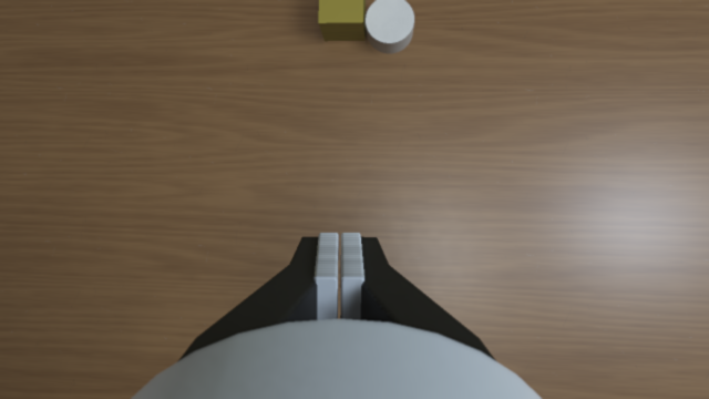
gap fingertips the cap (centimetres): 34.8
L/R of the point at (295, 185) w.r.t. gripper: left
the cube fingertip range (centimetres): 33.7
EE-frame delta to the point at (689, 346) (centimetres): 30.1 to the right, 19.7 down, 21.7 forward
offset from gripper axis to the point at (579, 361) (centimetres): 20.8 to the right, 21.3 down
